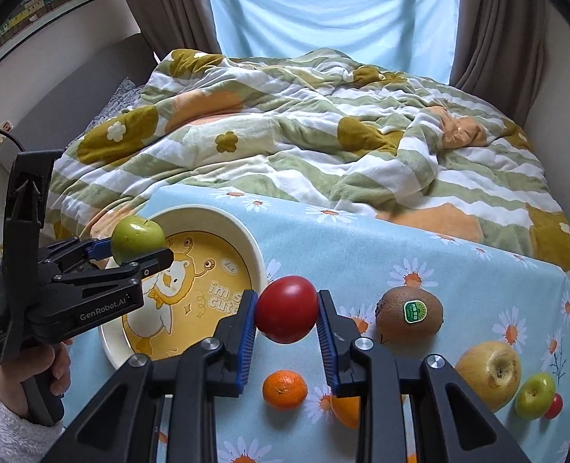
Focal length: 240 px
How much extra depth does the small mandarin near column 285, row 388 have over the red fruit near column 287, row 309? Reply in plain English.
Around 5.8 cm deeper.
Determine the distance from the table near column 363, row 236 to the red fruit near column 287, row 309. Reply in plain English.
Just about 17.5 cm.
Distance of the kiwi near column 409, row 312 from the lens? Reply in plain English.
Approximately 16.8 cm.
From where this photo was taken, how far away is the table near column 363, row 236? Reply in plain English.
About 25.0 cm from the camera.
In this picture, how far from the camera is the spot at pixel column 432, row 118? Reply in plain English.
I'd say 54.6 cm.
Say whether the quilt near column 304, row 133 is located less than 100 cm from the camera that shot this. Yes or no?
yes
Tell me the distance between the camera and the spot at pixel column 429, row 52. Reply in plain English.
84.4 cm, roughly.
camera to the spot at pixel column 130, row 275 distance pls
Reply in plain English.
Roughly 14.6 cm.
